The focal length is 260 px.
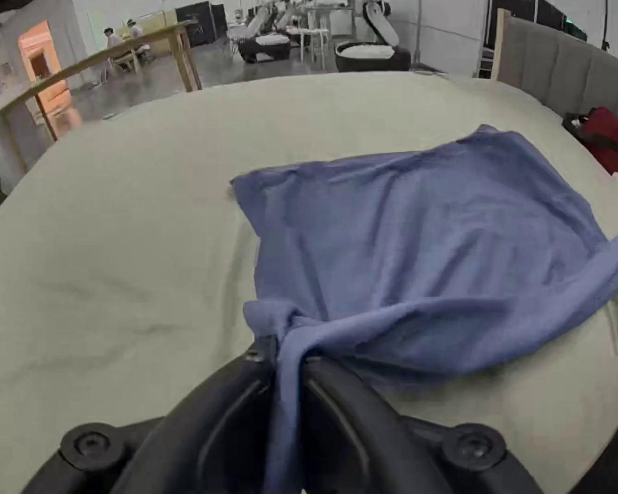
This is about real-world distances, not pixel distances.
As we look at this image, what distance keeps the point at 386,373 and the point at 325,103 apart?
0.627m

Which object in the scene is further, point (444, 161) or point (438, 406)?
point (444, 161)

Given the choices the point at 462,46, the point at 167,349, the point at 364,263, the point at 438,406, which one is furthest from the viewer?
the point at 462,46

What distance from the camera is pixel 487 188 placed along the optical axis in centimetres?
34.3

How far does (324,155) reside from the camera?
0.430 metres

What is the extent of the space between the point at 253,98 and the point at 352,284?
0.641 metres

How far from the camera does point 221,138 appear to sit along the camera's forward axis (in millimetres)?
495

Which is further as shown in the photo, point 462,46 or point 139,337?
point 462,46

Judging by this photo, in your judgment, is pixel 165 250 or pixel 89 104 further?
pixel 89 104

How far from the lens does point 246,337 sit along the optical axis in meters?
0.230

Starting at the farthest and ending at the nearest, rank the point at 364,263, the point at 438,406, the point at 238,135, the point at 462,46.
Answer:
1. the point at 462,46
2. the point at 238,135
3. the point at 364,263
4. the point at 438,406

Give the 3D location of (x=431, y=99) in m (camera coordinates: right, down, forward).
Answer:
(0.374, -0.422, 0.646)

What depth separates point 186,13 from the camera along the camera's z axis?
4607 millimetres

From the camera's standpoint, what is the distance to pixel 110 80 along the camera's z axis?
4016mm

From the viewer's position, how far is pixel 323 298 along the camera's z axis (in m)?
0.251

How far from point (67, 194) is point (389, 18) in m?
4.142

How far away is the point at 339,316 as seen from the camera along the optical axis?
20.6 cm

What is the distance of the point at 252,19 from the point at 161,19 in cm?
440.4

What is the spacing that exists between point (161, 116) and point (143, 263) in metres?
0.584

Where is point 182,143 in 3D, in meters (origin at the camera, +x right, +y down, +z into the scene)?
(-0.274, -0.224, 0.499)

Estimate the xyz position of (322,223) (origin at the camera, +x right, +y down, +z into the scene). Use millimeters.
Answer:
(17, -28, 314)

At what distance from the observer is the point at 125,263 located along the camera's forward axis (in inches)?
11.31

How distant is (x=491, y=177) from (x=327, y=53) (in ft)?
10.737
